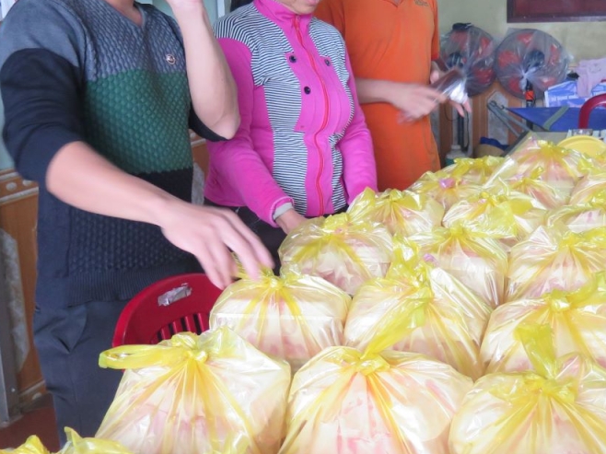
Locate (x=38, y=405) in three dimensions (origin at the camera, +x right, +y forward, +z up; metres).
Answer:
(-0.93, 2.97, -0.63)

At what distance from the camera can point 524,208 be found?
4.91 ft

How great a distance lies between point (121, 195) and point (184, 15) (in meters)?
0.51

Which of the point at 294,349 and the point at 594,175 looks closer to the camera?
the point at 294,349

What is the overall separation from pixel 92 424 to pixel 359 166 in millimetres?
901

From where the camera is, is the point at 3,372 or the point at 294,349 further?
the point at 3,372

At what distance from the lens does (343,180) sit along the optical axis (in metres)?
1.97

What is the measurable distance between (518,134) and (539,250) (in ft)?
15.0

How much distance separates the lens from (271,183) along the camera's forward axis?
171 centimetres

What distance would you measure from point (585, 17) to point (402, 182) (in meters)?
4.10

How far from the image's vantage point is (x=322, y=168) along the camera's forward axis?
6.11ft

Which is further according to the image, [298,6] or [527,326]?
[298,6]

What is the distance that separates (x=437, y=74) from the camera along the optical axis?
91.8 inches

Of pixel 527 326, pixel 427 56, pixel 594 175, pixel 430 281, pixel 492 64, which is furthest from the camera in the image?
pixel 492 64

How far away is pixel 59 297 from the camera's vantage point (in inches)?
52.6

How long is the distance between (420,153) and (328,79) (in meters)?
0.63

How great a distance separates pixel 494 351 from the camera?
96 centimetres

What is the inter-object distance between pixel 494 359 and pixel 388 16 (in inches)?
60.6

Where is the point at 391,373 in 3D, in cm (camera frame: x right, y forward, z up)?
(9, 79, -15)

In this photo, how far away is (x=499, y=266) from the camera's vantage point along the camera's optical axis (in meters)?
1.24

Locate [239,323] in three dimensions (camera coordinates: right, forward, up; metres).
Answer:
(-0.08, 1.04, -0.12)

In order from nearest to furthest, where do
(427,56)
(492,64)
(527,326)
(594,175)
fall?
(527,326) < (594,175) < (427,56) < (492,64)

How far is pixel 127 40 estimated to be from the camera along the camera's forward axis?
1334mm
